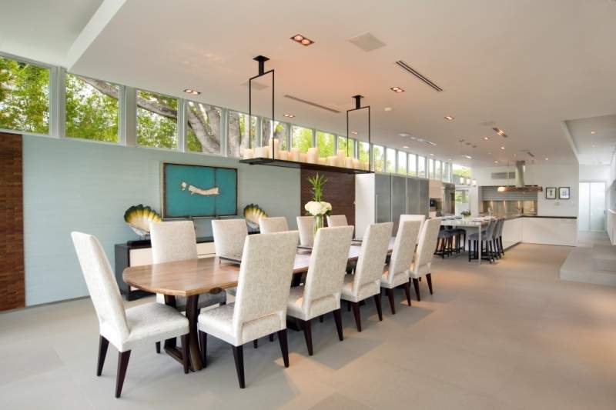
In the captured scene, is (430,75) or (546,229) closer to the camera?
(430,75)

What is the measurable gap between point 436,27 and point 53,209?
184 inches

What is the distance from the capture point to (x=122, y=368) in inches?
87.4

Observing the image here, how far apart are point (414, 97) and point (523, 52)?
1.59 meters

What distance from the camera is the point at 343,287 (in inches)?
134

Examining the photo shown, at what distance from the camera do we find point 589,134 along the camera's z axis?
8039 millimetres

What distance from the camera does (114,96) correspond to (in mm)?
4914

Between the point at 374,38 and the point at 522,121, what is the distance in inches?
173

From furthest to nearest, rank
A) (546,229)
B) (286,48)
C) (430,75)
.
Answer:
(546,229) > (430,75) > (286,48)

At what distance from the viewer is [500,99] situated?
4.88 meters

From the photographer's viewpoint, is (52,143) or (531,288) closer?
(52,143)

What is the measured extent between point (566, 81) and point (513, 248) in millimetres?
6434

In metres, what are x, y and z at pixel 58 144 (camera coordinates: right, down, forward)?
(-3.08, -0.75, 4.33)

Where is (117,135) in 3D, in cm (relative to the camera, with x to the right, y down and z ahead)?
(-266, -97, 491)

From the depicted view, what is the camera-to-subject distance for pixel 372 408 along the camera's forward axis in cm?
212

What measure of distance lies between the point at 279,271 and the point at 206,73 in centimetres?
273

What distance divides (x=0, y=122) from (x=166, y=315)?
3.45 m

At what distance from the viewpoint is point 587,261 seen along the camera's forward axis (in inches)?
257

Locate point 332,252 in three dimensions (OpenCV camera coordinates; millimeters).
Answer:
(200, 393, 2898)

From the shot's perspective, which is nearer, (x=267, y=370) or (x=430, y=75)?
(x=267, y=370)

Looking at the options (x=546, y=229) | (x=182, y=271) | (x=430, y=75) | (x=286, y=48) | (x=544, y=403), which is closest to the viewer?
(x=544, y=403)

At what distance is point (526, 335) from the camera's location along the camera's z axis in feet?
10.8

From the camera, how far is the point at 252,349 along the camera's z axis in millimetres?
2969
